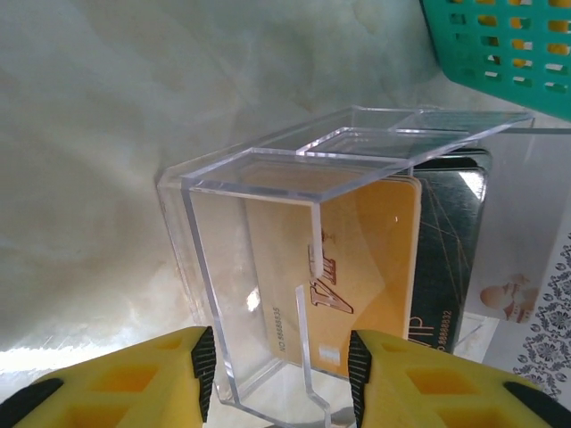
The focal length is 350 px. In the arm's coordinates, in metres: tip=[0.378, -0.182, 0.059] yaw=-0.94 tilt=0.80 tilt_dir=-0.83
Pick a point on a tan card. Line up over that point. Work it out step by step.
Tan card: pixel (369, 225)
Spot straight below the gripper: (194, 284)
Offset right in the image ≈ 0.032 m
Offset up in the image ≈ 0.026 m
Image right, in the arm's axes = (cos(yaw), sin(yaw)) = (cos(-0.94), sin(-0.94)) = (0.590, -0.808)
Image up, in the arm's axes = (-sin(yaw), cos(yaw)) = (0.808, 0.590)
Move = offset right * image right + offset up * image up = 0.032 * (0.590, -0.808) + 0.026 * (0.808, 0.590) = (0.040, -0.011) m
Goal = tip + move = (0.378, -0.182) + (0.040, -0.011) = (0.418, -0.193) m
Distance to move = sqrt(0.040^2 + (-0.011)^2) = 0.041 m
Lined up before moving (within 0.02 m)? 0.041 >= 0.02, so no
